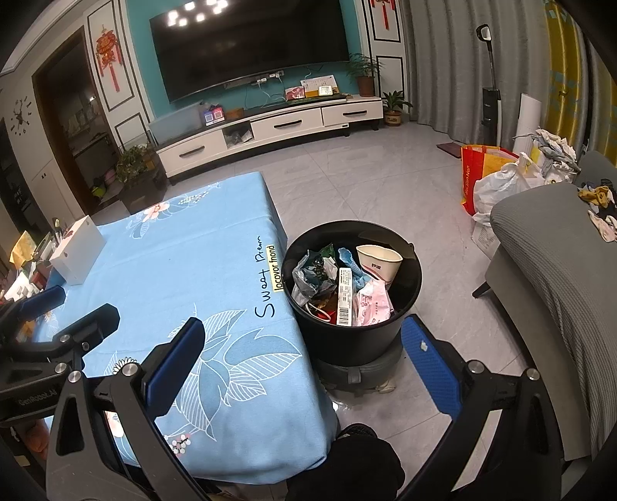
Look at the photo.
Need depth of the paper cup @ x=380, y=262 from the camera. 0.41 m
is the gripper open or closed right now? the gripper is open.
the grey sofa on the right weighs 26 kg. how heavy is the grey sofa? 26 kg
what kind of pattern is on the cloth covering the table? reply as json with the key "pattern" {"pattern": "leaves and flowers"}
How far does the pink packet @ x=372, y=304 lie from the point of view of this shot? 0.38 m
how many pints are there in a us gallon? there are 8 pints in a us gallon.
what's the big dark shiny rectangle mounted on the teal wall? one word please tv
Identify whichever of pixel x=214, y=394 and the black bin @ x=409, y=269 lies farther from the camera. the black bin @ x=409, y=269
